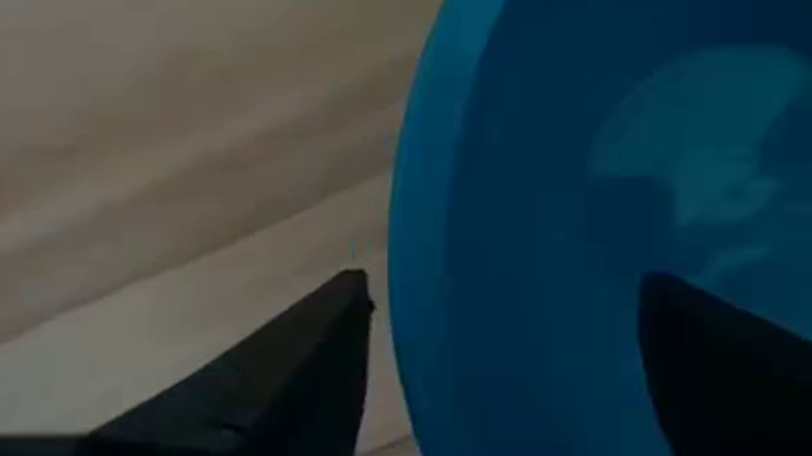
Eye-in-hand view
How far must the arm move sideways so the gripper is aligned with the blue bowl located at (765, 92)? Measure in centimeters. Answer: 6 to the right
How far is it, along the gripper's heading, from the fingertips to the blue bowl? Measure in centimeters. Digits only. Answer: 5
